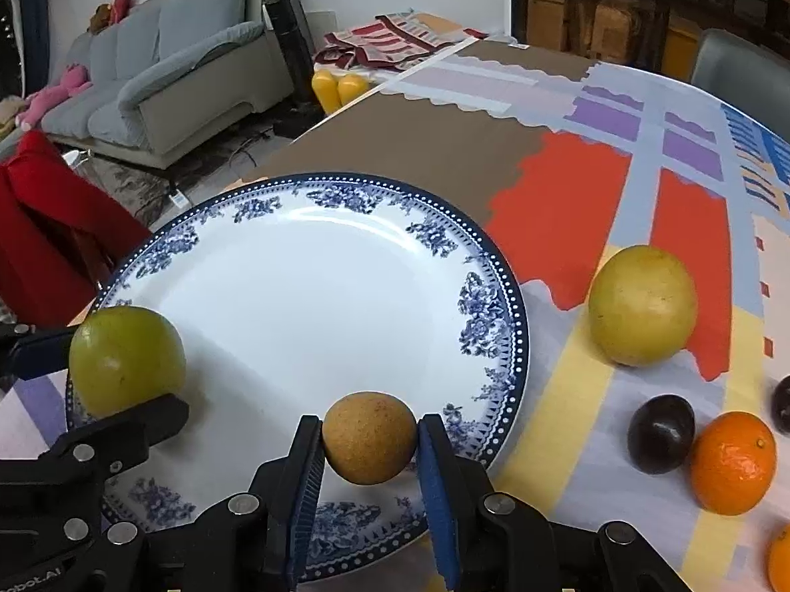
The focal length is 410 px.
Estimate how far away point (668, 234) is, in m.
0.197
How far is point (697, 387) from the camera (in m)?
0.139
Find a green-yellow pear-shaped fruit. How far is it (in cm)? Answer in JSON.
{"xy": [128, 358], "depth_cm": 12.7}
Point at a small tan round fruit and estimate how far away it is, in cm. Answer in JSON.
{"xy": [369, 436], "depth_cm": 10.3}
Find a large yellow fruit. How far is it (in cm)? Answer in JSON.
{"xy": [644, 305], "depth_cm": 12.6}
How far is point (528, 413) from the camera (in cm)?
14.8
